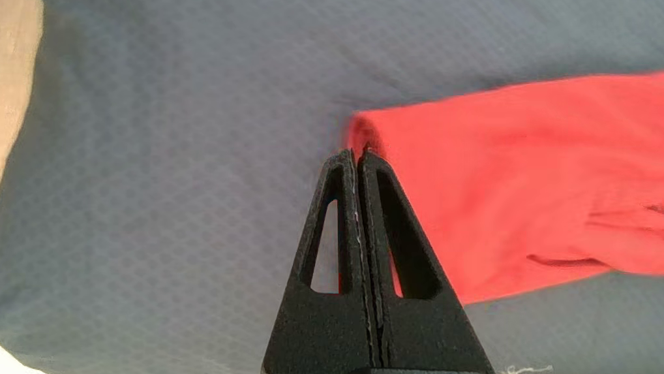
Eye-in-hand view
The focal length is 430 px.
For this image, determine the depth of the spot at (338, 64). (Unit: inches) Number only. 9.5
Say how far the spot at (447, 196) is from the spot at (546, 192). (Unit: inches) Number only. 2.4
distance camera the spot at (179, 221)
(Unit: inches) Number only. 8.4
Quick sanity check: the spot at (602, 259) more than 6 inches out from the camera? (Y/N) Y
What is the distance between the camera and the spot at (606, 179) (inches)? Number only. 9.7
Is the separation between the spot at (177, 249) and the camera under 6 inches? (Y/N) N
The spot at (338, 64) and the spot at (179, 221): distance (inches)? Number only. 4.8
